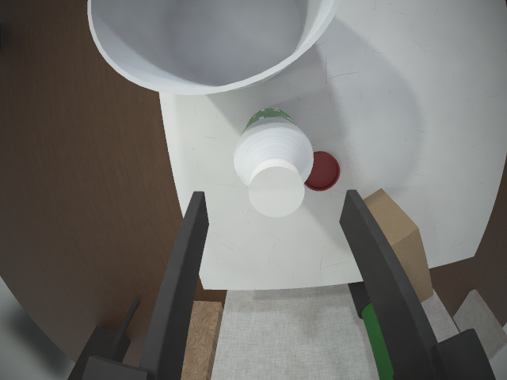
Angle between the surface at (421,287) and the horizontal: 0°
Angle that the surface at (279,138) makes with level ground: 66°
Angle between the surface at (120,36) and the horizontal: 89°
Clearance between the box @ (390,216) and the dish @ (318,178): 6 centimeters
